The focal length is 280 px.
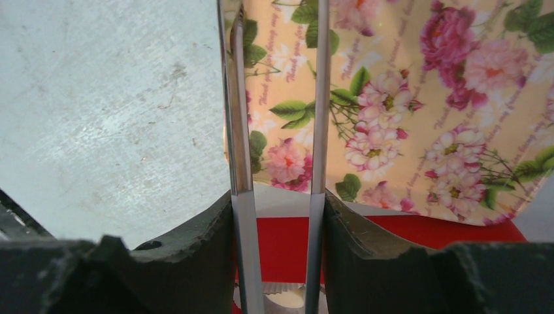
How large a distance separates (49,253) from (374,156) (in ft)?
0.645

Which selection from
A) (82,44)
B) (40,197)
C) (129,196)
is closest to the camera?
(82,44)

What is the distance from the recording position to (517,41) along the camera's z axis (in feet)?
0.508

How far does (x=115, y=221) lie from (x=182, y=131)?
14.8 cm

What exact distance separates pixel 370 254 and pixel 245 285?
0.064 meters

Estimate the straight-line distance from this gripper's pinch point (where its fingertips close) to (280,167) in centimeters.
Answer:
7.4

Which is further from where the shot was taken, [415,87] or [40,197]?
[40,197]

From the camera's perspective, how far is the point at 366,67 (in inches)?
6.88

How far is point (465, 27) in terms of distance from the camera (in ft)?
0.509

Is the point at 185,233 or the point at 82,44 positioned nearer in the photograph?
the point at 185,233

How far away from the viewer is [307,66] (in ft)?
0.593

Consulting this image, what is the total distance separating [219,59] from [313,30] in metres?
0.067

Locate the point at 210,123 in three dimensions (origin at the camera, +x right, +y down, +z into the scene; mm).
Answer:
(-54, -26, 219)

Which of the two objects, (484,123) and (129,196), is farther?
(129,196)

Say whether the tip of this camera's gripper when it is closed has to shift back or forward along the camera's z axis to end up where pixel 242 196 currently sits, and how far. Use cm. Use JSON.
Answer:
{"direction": "back", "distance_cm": 3.6}

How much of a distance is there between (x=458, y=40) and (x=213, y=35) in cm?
14.9

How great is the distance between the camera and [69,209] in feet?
0.983

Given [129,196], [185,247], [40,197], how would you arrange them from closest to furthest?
[185,247] → [129,196] → [40,197]

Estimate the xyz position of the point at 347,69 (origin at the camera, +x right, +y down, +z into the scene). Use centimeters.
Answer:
(4.3, -5.6, 17.7)

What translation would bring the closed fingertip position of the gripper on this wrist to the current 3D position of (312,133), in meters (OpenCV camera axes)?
(0.025, -0.035, 0.055)

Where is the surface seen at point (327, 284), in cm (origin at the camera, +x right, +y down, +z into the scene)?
(1.9, 5.0, 11.1)

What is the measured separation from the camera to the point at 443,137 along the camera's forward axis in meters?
0.189

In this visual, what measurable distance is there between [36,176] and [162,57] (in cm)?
20.4

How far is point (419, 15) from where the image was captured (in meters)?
0.156

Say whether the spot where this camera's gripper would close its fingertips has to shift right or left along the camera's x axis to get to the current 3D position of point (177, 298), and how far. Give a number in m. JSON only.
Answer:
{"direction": "left", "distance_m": 0.021}

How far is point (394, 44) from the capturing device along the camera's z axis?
0.165 metres

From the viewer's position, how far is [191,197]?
0.854ft
